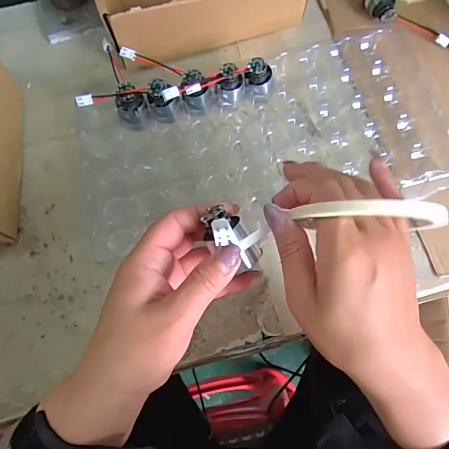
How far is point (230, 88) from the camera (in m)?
0.38
